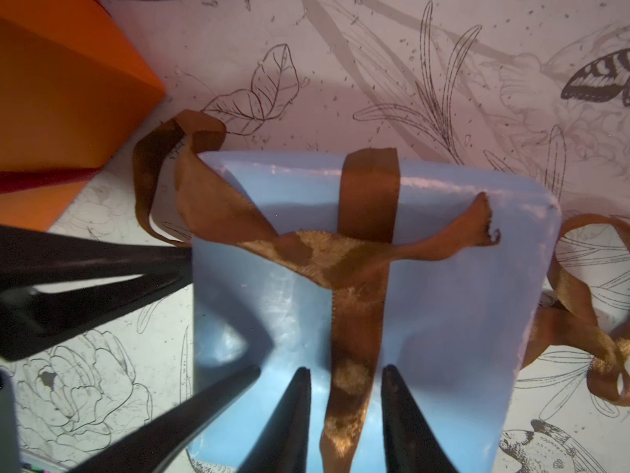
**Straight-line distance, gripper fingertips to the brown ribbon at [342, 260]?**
42 mm

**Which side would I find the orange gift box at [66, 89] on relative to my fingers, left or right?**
left

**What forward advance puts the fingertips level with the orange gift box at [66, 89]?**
67 mm

